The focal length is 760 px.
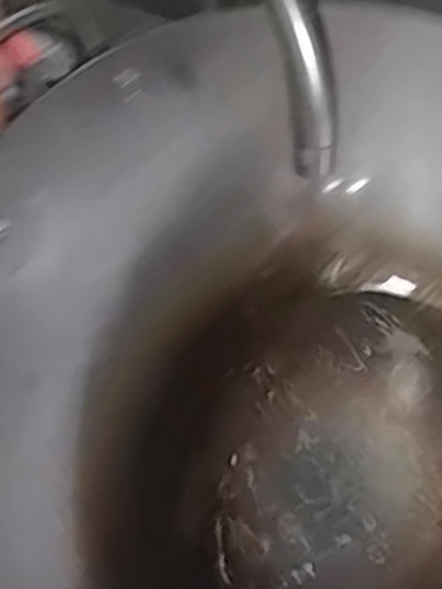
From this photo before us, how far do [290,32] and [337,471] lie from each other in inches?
10.12

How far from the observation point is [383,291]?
48.4cm

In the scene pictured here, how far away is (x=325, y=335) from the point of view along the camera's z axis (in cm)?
47.6

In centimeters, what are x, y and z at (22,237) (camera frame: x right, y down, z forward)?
(-8.6, -2.6, 34.5)

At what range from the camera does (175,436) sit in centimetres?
42.9

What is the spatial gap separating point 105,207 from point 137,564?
176 millimetres

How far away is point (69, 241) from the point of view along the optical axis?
367mm

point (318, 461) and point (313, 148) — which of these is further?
point (318, 461)

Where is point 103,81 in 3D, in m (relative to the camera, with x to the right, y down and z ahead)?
(-0.055, -0.099, 0.351)

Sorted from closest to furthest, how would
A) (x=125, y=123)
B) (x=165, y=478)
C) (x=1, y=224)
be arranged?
(x=1, y=224), (x=125, y=123), (x=165, y=478)

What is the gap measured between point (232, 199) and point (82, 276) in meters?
0.099

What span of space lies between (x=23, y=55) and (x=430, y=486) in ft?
1.103

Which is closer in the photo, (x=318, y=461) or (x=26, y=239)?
(x=26, y=239)

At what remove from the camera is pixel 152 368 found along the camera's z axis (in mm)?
425

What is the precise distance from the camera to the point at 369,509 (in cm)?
45.7

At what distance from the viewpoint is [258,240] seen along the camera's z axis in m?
0.452

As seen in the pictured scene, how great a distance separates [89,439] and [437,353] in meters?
0.224

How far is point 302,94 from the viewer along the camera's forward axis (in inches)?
13.68

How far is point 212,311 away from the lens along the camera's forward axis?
1.454 ft

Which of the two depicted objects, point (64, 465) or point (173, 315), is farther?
point (173, 315)

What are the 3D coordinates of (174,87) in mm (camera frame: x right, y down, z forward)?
(-24, -105, 378)

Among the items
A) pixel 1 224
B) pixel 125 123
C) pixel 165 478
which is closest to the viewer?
pixel 1 224
